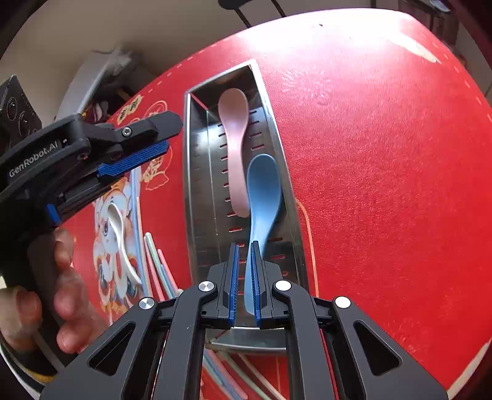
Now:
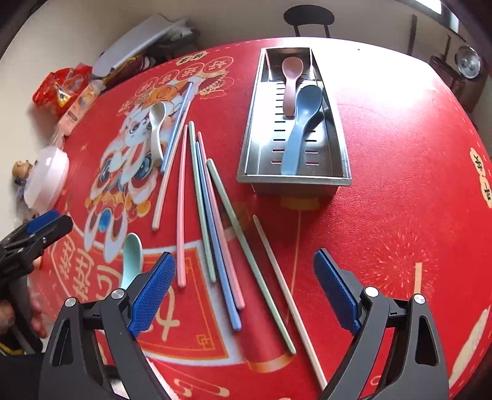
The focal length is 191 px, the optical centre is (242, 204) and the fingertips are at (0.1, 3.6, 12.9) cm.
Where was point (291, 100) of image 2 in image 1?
[241, 194]
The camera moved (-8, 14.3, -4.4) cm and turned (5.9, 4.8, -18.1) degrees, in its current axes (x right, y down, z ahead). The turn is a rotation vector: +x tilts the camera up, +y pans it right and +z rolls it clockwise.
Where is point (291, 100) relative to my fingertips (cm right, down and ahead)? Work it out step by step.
In image 1: (241, 194)
Lens distortion: too large to triangulate
Depth by eye ≈ 21.9 cm
Right of the camera ≈ 6.5 cm
Down from the camera ≈ -13.8 cm
Offset = (right, down, depth) - fingertips = (6.5, -13.8, 21.9) - (0.1, 3.6, 12.9) = (6.4, -17.4, 9.0) cm
Between the fingers? no
